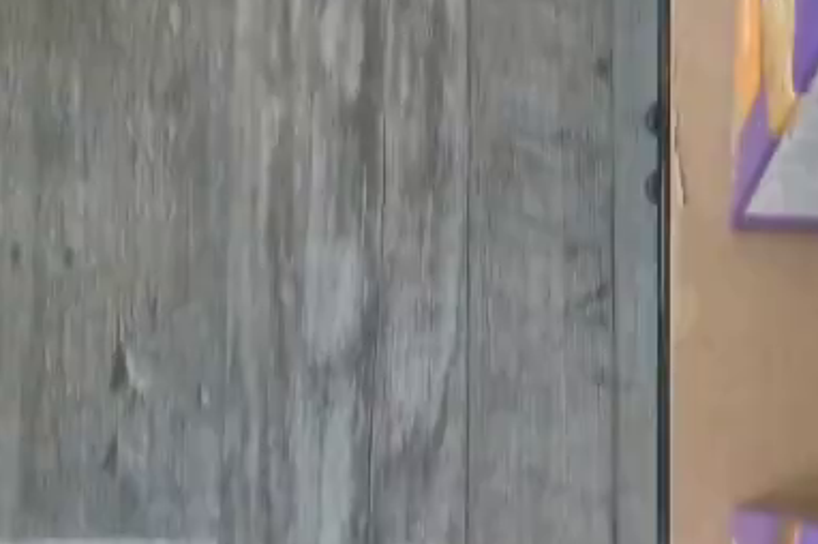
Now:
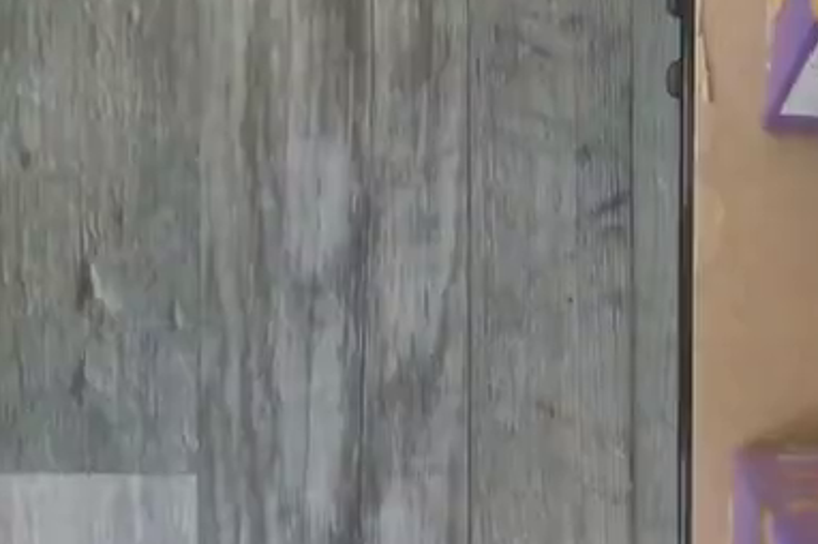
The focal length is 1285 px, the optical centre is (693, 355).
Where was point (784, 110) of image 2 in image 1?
[749, 210]
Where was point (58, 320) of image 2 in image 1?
[95, 400]
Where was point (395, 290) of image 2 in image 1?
[401, 372]
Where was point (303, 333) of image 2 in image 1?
[317, 411]
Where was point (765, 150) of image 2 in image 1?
[732, 245]
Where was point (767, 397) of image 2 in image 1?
[735, 459]
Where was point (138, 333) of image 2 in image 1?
[168, 412]
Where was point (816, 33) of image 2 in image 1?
[773, 147]
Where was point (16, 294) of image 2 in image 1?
[58, 378]
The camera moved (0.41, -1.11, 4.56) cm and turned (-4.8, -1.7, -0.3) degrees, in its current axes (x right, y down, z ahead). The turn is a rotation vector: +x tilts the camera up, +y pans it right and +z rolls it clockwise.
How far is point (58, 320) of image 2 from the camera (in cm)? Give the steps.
Match in image 1: (95, 400)
Lens distortion: too large to triangulate
Depth ≈ 36.8 cm
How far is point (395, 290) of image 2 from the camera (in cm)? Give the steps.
Match in image 1: (401, 372)
Lens distortion: small
Corrected for the turn = (401, 372) rotated by (4.8, 1.7, 0.3) degrees = (440, 263)
Parallax in x = 440 − 395 = 45 px
Pixels from centre = 440 − 693 = -253 px
Depth = (focal length × move right − pixels from centre × move ahead) / parallax = (1285 × 0.41 − (-253) × 4.56) / 45 = (526.85 − (-1153.68)) / 45 = 1680.53 / 45 = 37.3 cm
